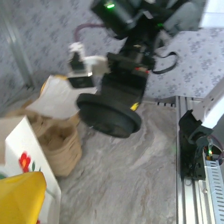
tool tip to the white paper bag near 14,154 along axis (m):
0.159
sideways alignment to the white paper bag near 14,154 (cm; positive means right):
-19.1
